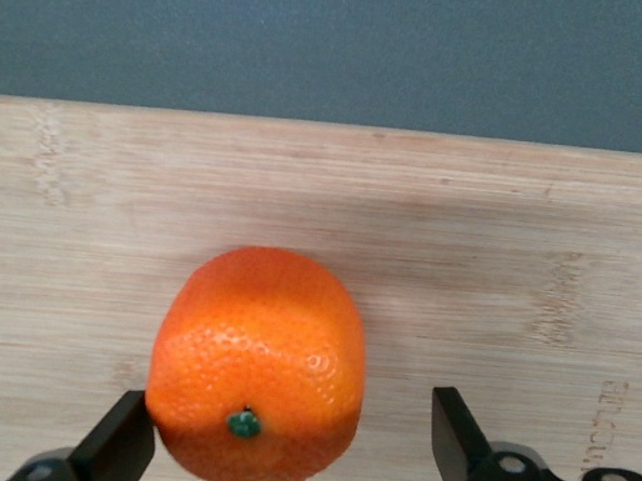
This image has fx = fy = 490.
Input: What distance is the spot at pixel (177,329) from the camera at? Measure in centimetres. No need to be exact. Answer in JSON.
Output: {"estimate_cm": 13}
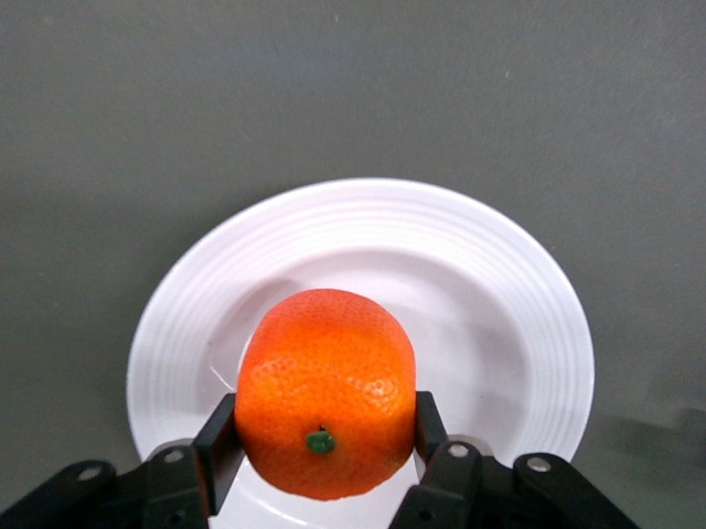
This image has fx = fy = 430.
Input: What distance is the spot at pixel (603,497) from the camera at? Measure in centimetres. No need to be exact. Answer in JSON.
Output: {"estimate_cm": 9}
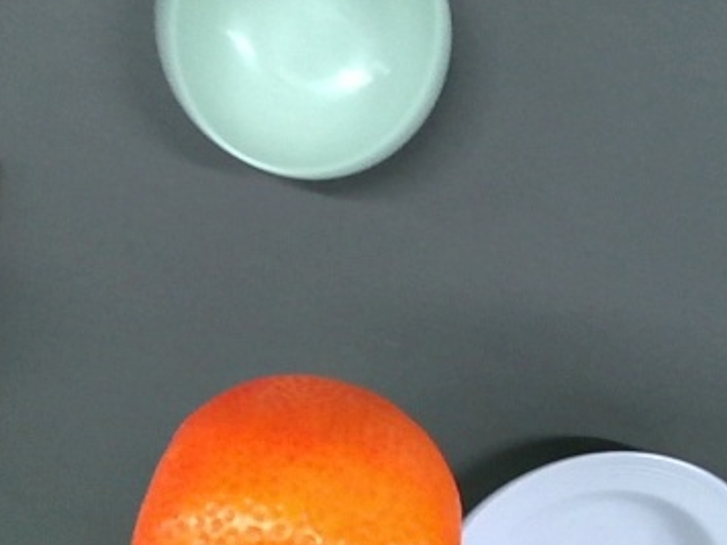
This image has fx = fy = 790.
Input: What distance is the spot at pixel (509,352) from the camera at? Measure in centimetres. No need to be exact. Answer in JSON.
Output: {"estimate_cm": 49}
